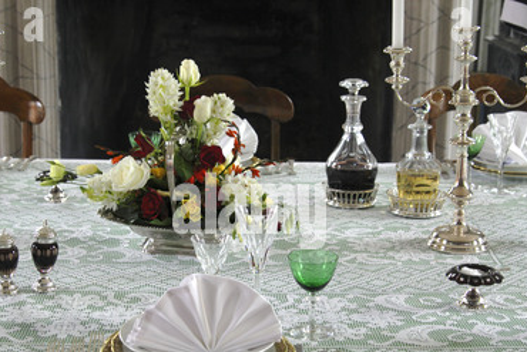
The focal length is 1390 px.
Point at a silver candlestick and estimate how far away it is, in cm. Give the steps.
Position in the image: (462, 138)
Endpoints: (456, 252), (467, 27)
Apparent span = √((467 − 456)² + (252 − 27)²) = 225 px
Actual span ≈ 43.7 cm
Depth = focal length × actual span ÷ apparent span = 1390 × 43.7 ÷ 225 = 270.0 cm
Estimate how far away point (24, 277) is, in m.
2.513
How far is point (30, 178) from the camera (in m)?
3.225
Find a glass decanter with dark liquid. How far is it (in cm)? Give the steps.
Position in the image: (352, 148)
Endpoints: (352, 191), (355, 79)
Apparent span = √((355 − 352)² + (191 − 79)²) = 112 px
Actual span ≈ 23.8 cm
Depth = focal length × actual span ÷ apparent span = 1390 × 23.8 ÷ 112 = 295.4 cm
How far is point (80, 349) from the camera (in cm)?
217.7
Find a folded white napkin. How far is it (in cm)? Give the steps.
Position in the image: (207, 321)
Endpoints: (133, 327), (275, 315)
Apparent span = √((275 − 133)² + (327 − 315)²) = 143 px
Actual span ≈ 22.0 cm
Depth = focal length × actual span ÷ apparent span = 1390 × 22.0 ÷ 143 = 213.8 cm
